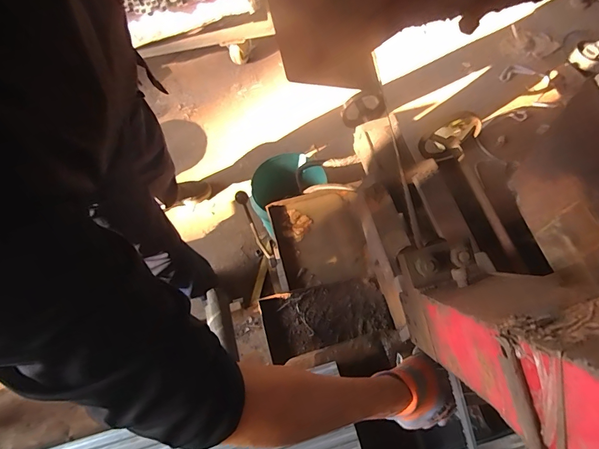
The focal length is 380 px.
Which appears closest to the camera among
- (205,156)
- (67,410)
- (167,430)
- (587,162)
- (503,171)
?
(167,430)

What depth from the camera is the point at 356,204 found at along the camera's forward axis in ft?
3.45

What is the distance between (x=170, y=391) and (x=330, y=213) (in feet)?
2.62

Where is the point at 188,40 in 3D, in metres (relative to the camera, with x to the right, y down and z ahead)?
(-0.490, -0.815, 1.730)

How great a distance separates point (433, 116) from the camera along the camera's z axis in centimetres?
177.1

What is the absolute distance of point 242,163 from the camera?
171.0 centimetres

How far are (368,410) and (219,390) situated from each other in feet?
0.63

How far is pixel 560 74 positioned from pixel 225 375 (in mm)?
2125

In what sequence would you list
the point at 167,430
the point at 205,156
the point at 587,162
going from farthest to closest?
the point at 205,156 → the point at 587,162 → the point at 167,430

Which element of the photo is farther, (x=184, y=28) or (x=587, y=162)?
(x=184, y=28)

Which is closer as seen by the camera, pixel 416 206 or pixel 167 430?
pixel 167 430

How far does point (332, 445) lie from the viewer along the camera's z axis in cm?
58.2

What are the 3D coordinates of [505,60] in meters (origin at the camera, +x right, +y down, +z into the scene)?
(1.060, -0.843, 1.909)

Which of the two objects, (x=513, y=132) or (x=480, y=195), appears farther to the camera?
(x=513, y=132)

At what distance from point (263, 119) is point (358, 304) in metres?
1.24

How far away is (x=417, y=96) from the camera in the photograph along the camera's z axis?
6.005ft

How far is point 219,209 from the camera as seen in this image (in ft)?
5.23

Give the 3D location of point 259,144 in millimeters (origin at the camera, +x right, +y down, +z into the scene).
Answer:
(-185, -375, 1792)

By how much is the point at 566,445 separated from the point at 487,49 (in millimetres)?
2203

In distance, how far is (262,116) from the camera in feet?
6.11

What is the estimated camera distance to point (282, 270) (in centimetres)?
97.4

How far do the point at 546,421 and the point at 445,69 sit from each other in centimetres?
204.4

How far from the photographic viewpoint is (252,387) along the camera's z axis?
1.195 feet
